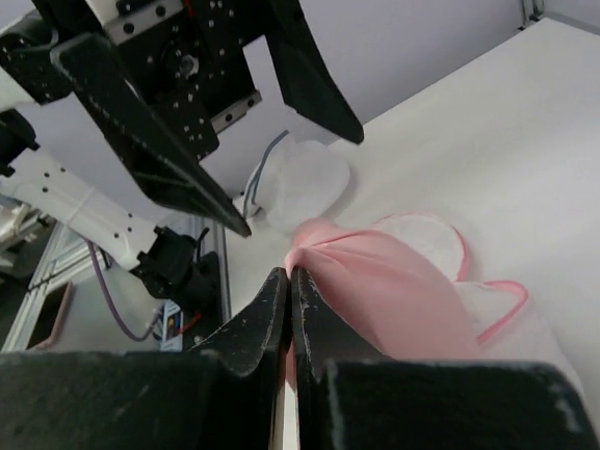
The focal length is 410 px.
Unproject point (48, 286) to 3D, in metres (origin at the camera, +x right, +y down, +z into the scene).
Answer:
(-0.618, 0.150, 0.992)

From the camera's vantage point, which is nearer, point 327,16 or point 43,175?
point 43,175

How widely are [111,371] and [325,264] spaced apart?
0.110 meters

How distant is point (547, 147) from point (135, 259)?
22.68 inches

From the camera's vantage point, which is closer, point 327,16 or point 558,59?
point 558,59

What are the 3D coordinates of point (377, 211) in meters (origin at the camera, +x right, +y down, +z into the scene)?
(0.118, -0.021, 0.616)

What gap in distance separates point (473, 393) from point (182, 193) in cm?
22.3

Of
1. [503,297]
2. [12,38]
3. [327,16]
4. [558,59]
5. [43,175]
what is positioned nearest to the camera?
[12,38]

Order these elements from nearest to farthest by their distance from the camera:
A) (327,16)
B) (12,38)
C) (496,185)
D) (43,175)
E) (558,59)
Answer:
(12,38)
(43,175)
(496,185)
(558,59)
(327,16)

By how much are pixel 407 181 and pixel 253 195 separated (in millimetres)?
246

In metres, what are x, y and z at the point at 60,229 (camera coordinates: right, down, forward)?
(-0.710, 0.012, 1.199)

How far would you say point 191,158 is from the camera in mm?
210

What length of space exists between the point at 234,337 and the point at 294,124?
0.796 m

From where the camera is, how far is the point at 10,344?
0.886 metres

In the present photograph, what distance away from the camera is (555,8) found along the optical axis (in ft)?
2.381

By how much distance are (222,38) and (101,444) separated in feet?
0.803

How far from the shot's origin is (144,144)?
0.668ft

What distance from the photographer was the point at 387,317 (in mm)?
142

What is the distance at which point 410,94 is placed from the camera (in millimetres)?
847

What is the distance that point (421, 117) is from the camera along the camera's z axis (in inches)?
27.92

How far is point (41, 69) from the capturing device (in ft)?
0.985

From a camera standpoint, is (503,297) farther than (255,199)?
No

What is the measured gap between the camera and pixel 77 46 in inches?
7.31
